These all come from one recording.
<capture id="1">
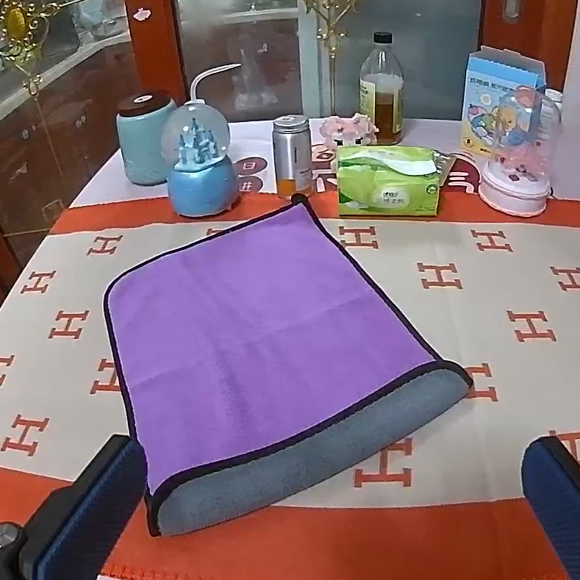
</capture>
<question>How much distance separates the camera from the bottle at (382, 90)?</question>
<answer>680 mm.</answer>
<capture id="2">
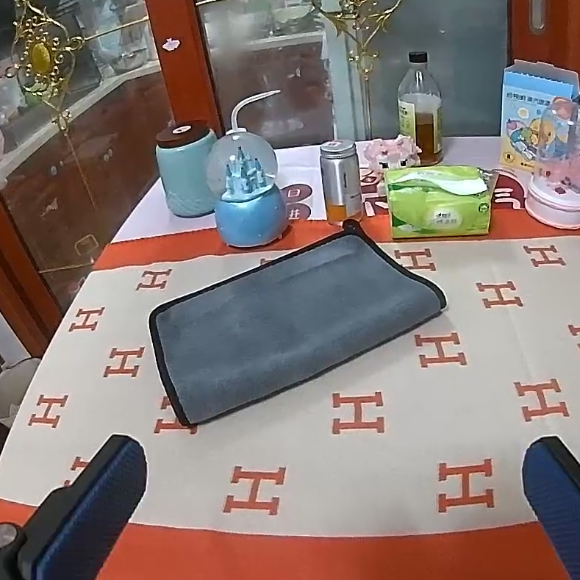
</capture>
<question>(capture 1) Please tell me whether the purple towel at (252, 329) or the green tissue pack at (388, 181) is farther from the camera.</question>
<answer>The green tissue pack.</answer>
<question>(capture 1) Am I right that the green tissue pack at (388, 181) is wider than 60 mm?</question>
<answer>Yes.</answer>
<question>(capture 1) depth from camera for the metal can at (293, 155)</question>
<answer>587 mm.</answer>
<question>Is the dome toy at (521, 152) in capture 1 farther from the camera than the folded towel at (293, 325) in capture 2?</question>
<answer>Yes.</answer>
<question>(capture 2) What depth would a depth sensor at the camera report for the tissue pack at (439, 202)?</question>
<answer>553 mm.</answer>
